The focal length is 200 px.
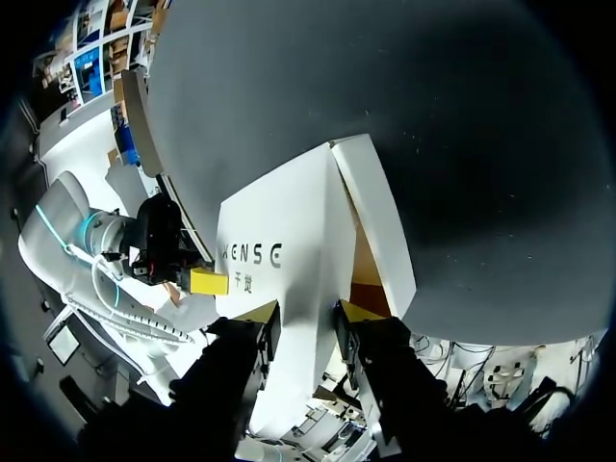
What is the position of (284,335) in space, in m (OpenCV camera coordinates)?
(-0.017, 0.069, 0.122)

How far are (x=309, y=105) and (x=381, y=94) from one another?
0.06 m

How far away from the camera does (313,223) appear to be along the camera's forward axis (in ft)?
0.37

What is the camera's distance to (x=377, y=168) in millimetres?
123

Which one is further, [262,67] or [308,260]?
[262,67]

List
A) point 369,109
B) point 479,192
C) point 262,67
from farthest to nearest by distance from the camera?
point 262,67, point 369,109, point 479,192

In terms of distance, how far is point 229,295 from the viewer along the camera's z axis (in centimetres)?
20.2

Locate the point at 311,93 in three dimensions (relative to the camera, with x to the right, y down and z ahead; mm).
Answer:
(1, -104, 128)

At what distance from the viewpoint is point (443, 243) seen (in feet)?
0.41

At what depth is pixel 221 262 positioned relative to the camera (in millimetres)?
229

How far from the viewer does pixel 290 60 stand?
119 millimetres

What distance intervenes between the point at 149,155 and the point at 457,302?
192.5 cm

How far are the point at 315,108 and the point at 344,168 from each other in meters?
0.06

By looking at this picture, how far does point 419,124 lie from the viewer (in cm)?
9.6

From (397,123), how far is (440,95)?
0.115 feet

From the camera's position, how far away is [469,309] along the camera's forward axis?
0.419 feet

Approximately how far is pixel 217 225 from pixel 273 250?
34.0cm

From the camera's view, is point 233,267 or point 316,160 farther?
point 233,267

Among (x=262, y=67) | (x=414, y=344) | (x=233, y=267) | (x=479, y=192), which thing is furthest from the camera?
(x=414, y=344)

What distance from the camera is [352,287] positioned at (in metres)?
0.21

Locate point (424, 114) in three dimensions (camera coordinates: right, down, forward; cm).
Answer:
(6.6, -6.8, 9.0)

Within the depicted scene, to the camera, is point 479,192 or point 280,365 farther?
point 280,365

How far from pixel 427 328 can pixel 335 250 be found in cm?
15.5
